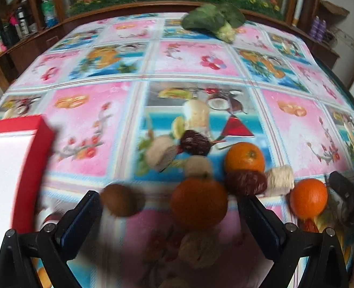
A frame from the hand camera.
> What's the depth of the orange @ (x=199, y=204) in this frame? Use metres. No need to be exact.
Approx. 0.08 meters
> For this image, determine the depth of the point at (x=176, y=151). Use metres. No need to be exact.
Approx. 0.13 meters
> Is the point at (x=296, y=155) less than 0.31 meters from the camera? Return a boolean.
True
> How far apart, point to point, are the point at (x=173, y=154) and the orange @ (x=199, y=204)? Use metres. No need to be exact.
Approx. 0.05 meters
